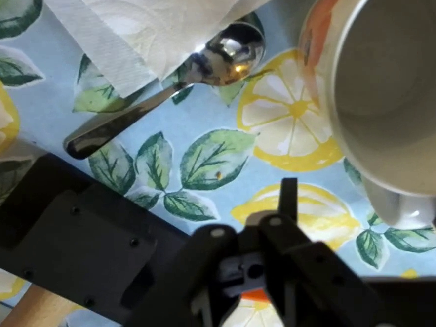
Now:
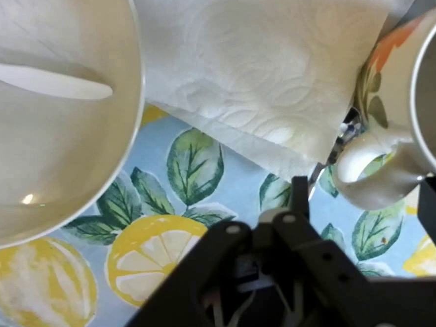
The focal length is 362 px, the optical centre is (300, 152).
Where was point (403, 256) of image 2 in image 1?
[235, 200]
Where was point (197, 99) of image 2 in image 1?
out of view
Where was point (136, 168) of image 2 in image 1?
out of view
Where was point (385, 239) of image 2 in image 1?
[220, 174]
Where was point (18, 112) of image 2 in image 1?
out of view
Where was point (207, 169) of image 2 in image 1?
[18, 2]
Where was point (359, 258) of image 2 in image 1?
[184, 184]
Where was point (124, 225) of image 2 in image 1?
out of view
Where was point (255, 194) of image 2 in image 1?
[75, 60]
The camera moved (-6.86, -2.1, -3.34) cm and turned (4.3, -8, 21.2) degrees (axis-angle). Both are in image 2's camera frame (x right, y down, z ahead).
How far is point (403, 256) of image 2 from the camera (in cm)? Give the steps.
In image 1: (235, 200)
Lens distortion: small
Corrected for the turn = (235, 200) rotated by (-4.3, 8, -21.2) degrees = (311, 238)
Disparity in x = 311 - 403 = -92 px
Pixels from centre = 311 - 300 = 11 px
Depth = (focal length * move right - pixels from centre * move ahead) / disparity = (362 * (-6.86) - 11 * (-3.34)) / (-92) = (-2483.32 - (-36.74)) / (-92) = -2446.58 / (-92) = 26.6 cm
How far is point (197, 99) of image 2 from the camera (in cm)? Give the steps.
In image 1: out of view, so can't triangulate
Depth ≈ 21.8 cm
